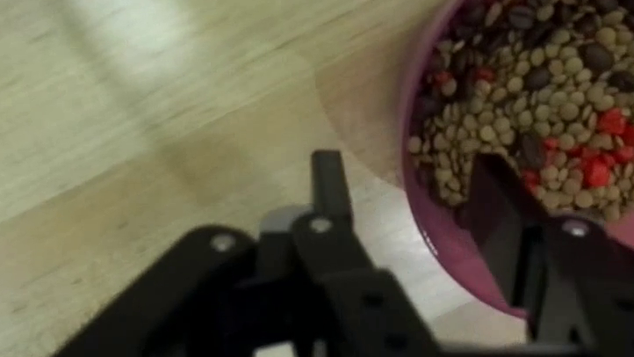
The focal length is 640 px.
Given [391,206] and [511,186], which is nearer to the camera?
[511,186]

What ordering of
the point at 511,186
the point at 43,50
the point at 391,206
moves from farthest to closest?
the point at 391,206 → the point at 43,50 → the point at 511,186

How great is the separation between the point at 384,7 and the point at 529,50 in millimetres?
49

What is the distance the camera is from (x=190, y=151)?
0.216 meters

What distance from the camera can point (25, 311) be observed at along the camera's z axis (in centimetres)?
22.6

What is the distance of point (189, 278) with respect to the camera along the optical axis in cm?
10.7

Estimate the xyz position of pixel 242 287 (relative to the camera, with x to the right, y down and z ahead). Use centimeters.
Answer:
(-1.3, 1.9, 11.5)

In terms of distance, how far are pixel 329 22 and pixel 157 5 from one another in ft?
0.184

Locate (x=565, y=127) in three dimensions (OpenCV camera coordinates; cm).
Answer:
(8.2, -1.7, 21.4)

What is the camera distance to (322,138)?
0.222 metres

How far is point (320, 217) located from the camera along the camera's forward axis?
0.421ft

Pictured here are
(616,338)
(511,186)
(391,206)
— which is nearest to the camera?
(616,338)

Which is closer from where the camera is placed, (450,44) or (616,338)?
(616,338)

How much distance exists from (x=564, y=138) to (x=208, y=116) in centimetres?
11.8

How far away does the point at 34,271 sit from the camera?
22.2 centimetres

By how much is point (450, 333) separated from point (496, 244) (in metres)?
0.108

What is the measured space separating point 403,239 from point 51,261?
0.407 ft

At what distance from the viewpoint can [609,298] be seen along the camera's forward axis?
100 mm

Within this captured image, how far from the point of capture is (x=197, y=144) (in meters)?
0.216

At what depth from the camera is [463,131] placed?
0.695 feet

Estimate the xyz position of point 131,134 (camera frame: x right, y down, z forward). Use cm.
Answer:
(-6.2, -1.5, 21.2)

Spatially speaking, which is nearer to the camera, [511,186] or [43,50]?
[511,186]

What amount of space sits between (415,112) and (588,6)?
0.062 meters
